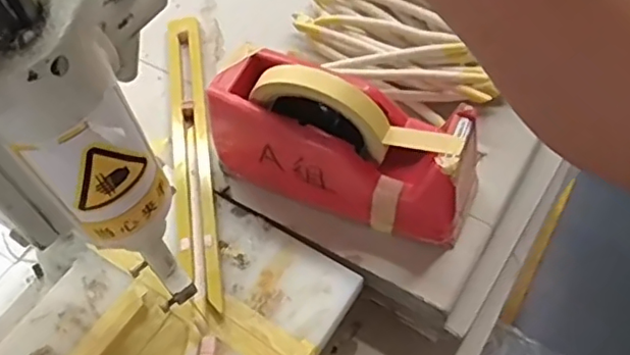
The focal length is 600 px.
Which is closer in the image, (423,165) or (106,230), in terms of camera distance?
(106,230)

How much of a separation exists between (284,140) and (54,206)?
18.2 centimetres

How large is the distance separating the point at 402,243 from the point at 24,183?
28.0cm

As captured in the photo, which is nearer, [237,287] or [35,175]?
[35,175]

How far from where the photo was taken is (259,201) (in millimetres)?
486

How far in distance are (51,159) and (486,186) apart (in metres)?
0.340

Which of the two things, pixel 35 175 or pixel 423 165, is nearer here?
pixel 35 175

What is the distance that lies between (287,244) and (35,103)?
26.9 centimetres

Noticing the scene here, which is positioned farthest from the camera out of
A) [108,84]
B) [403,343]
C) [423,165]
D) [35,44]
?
[403,343]

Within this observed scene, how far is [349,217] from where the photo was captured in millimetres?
467

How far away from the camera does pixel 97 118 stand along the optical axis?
0.824 feet

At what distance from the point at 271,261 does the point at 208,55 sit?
22.9 centimetres

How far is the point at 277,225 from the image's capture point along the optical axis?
0.477 m

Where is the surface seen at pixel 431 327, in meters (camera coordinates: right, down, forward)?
(0.091, 0.118, 0.472)

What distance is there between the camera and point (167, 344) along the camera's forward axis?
436mm

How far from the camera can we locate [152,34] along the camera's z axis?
609 millimetres

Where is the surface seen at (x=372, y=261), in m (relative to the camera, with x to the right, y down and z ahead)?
(0.044, 0.064, 0.455)

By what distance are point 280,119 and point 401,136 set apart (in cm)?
8.5

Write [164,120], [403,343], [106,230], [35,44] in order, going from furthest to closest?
[164,120] > [403,343] > [106,230] > [35,44]

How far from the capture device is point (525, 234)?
518mm

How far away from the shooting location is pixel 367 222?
0.468 metres

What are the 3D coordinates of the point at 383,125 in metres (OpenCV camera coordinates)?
(0.047, -0.035, 0.409)

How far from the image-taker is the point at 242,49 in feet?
1.484
